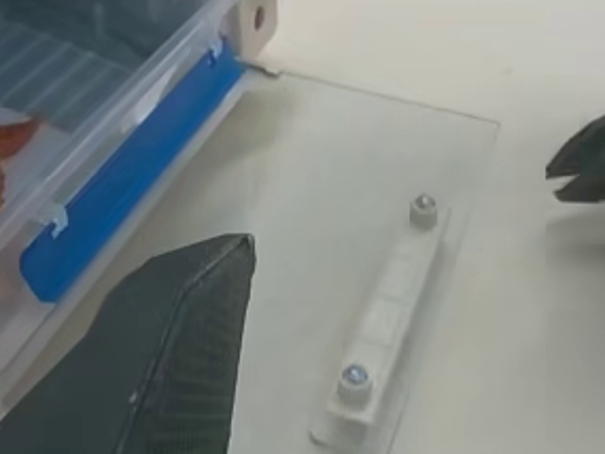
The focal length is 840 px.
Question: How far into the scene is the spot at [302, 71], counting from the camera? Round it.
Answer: The camera is 18 in from the spot at [302, 71].

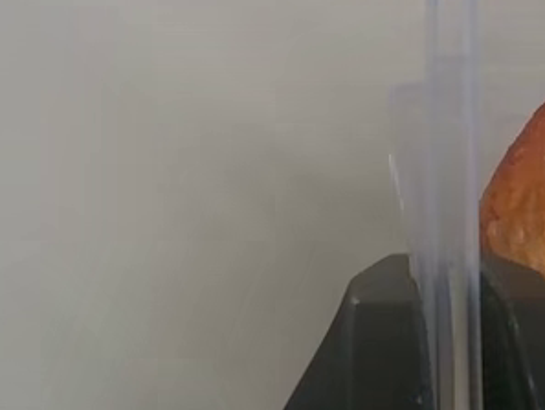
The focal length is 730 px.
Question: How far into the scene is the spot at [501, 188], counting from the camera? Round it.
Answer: The camera is 4 in from the spot at [501, 188].

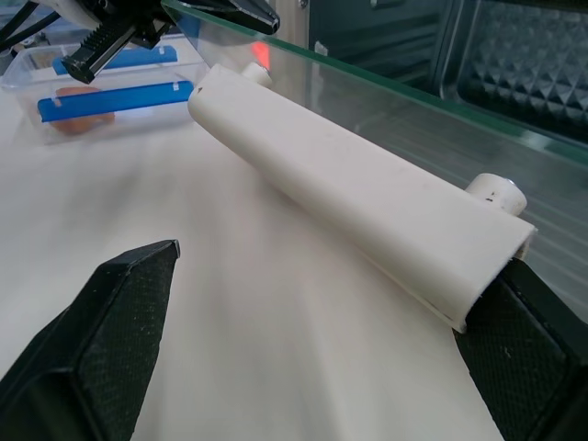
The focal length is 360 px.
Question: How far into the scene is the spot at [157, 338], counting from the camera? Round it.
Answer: The camera is 3 in from the spot at [157, 338].

